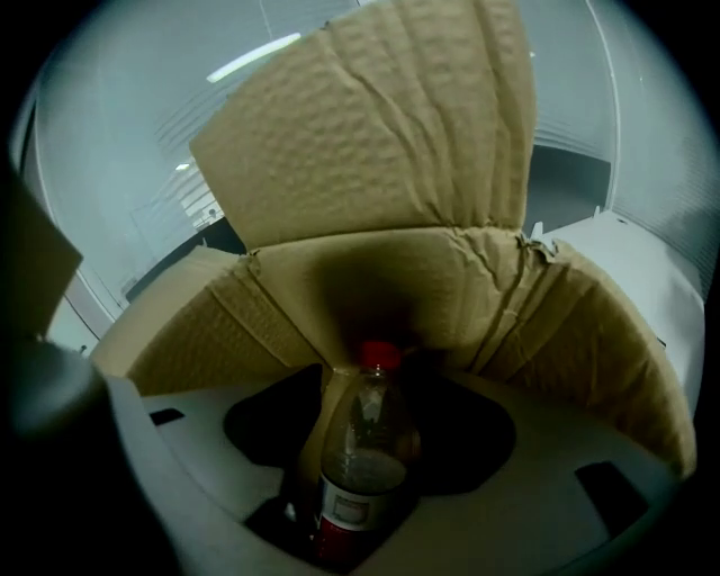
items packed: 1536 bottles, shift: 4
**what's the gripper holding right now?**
nothing that i can see

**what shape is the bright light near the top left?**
a long thin strip

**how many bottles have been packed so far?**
1536 bottles have been packed so far.

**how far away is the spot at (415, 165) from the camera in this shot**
~5.5 cm

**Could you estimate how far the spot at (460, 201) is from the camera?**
~5.9 cm

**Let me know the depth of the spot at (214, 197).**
~8.8 cm

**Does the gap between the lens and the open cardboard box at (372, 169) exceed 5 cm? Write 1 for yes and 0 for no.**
1

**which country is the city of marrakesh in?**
marrakesh is in morocco.

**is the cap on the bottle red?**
yes, the bottle has a red cap.

